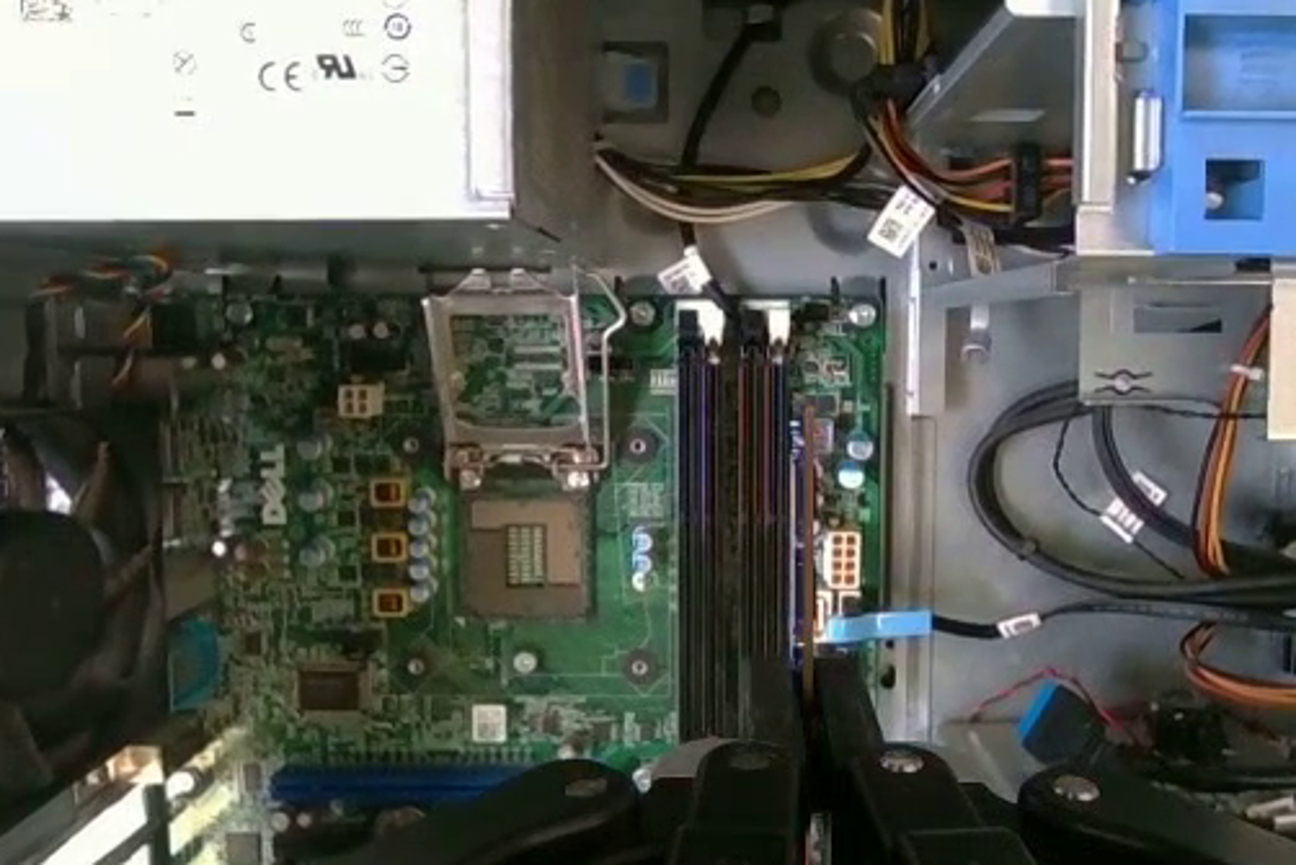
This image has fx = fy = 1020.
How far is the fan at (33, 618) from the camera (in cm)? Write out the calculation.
Real size ≈ 8.7 cm
Edge pixels: (25, 426), (41, 792)
Apparent size = √((41 − 25)² + (792 − 426)²) = 366 px
Depth = focal length × real size / apparent size = 1020 × 8.7 / 366 = 24.2 cm
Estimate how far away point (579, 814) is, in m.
0.105
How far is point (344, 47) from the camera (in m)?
0.188
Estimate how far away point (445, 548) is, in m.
0.338
